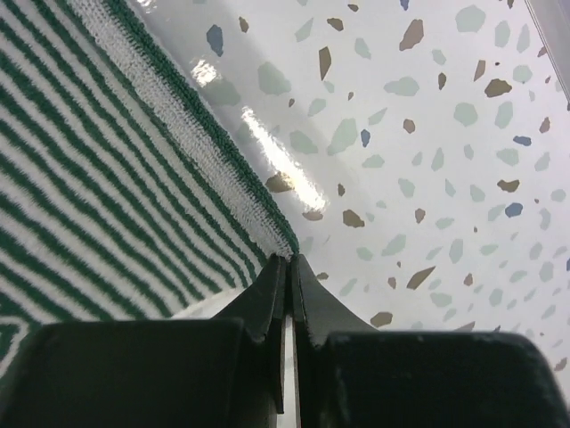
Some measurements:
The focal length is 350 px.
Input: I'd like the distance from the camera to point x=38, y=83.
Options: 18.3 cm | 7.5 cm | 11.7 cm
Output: 18.3 cm
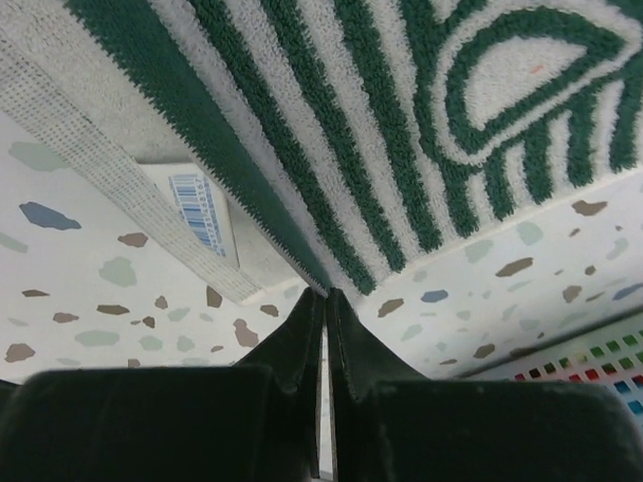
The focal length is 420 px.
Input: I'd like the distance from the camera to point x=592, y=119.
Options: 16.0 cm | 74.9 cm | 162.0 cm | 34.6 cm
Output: 16.0 cm
